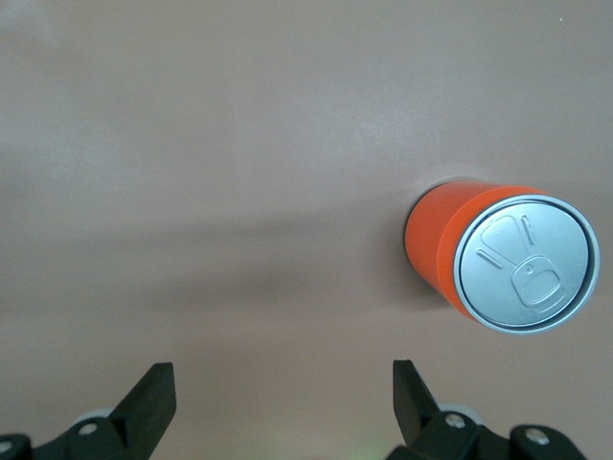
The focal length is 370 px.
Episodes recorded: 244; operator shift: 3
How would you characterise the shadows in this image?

Soft and diffuse

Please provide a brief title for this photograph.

Can Near Gripper Fingers

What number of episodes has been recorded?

244 episodes

How far off is the grey pull-tab lid located at x=526, y=264 from whoever took this picture? (Unit: cm) Roughly is fine. Say it as you would aloud.

forty-two centimetres

Let me know the depth of pixel x=424, y=252. (Unit: cm) Roughly is fine. Say it as you would aloud.

fifty-one centimetres

Pixel x=424, y=252 and the grey pull-tab lid located at x=526, y=264: distance? (Unit: cm) Roughly is fine. Say it as you would aloud.

thirteen centimetres

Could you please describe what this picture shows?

An orange can with a silver pull-tab top stands on a plain greyish-beige surface, with two black gripper fingers visible at the bottom edge.

